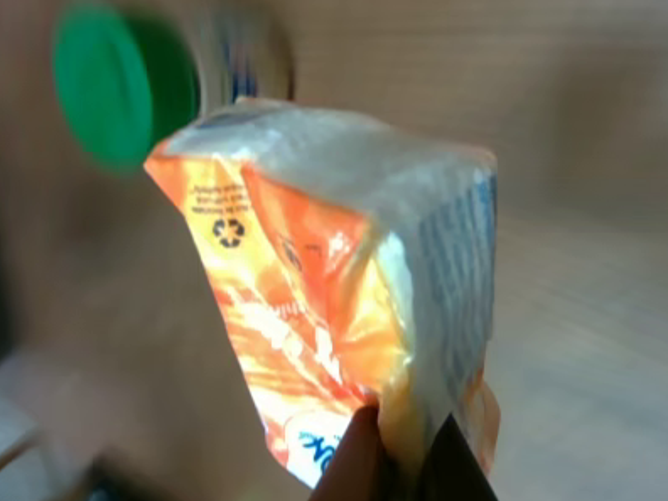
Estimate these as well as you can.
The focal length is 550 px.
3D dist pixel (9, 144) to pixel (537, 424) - 44.9 cm
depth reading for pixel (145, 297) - 42.3 cm
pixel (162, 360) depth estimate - 43.3 cm
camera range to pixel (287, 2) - 27.7 cm
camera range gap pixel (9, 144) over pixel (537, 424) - 21.4 cm
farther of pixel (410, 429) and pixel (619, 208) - pixel (619, 208)
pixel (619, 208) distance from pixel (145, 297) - 33.4 cm
